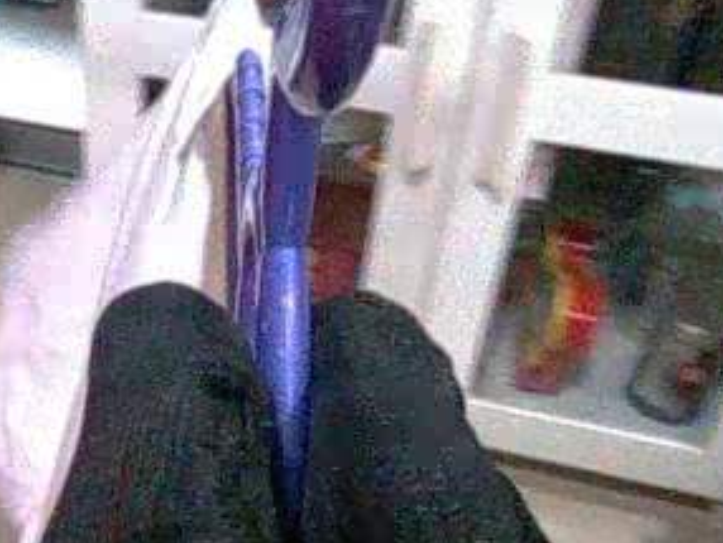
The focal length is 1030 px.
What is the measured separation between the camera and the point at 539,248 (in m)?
0.997

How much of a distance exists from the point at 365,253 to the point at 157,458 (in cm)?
89.6

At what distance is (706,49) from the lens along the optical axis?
0.852 metres

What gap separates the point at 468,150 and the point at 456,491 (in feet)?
2.688

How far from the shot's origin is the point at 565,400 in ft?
3.501

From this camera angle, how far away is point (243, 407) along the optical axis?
73 mm

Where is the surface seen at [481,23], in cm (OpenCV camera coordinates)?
(9.1, -19.4, 82.0)

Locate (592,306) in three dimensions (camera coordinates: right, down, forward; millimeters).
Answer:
(213, 33, 1010)

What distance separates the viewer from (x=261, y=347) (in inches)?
3.40

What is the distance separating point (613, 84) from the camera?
2.770 feet

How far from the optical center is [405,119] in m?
0.865

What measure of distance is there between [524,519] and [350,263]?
95.6 centimetres

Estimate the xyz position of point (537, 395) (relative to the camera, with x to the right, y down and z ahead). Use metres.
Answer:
(0.171, 0.124, 1.065)

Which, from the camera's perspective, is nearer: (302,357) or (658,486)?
(302,357)

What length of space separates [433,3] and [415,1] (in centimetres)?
1.7

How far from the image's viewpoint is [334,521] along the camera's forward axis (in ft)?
0.224

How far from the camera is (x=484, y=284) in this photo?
953 mm

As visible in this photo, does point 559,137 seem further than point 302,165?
Yes

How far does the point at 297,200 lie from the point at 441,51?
2.512ft

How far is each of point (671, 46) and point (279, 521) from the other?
0.843 meters

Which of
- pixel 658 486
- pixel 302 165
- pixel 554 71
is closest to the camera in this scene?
pixel 302 165

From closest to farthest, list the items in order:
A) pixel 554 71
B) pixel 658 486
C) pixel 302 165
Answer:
pixel 302 165
pixel 554 71
pixel 658 486

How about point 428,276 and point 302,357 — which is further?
point 428,276
